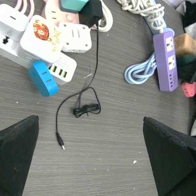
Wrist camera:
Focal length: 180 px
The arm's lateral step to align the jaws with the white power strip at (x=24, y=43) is 0.093 m to the left.
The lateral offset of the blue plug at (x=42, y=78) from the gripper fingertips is 0.072 m to the left.
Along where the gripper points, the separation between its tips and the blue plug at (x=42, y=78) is 0.108 m.
